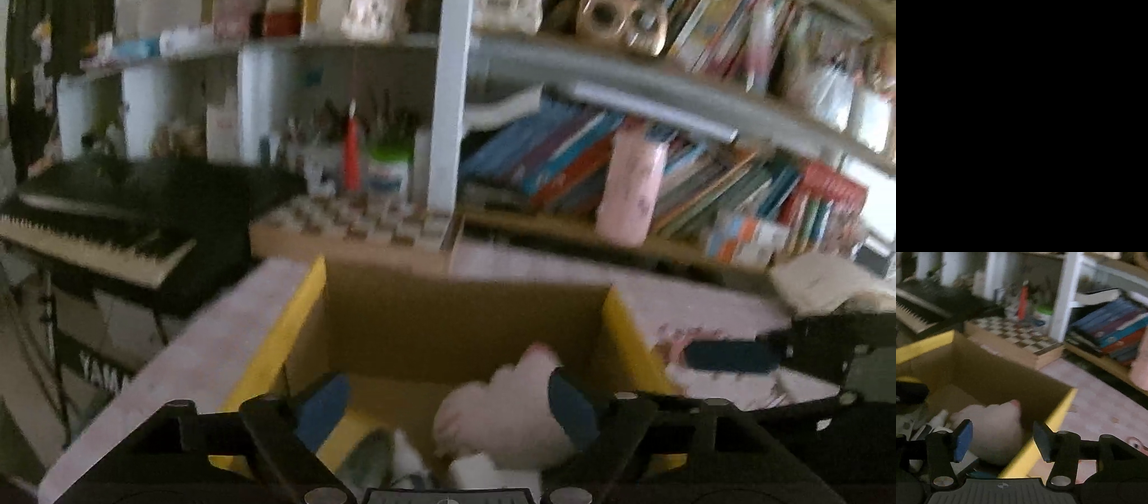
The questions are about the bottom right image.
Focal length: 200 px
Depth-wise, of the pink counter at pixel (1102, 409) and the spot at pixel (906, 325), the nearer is the pink counter at pixel (1102, 409).
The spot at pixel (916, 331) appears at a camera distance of 56.8 cm.
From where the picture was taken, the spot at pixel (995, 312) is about 72.1 cm away.
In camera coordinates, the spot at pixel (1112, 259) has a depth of 42.5 cm.
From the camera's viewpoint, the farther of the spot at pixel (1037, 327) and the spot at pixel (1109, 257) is the spot at pixel (1037, 327).
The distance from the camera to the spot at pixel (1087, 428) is 37.5 cm.
